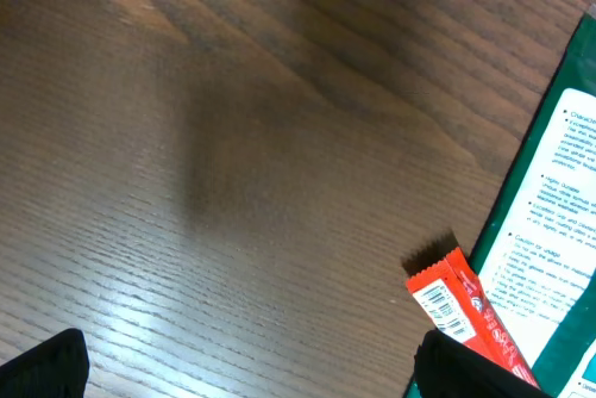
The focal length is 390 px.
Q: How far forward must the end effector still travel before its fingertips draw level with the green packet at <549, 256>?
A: Approximately 96 mm.
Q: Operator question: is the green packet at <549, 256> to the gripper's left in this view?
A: No.
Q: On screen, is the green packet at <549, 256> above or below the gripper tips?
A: Above.
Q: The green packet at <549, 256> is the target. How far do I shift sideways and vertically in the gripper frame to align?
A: Right by 153 mm / down by 32 mm.
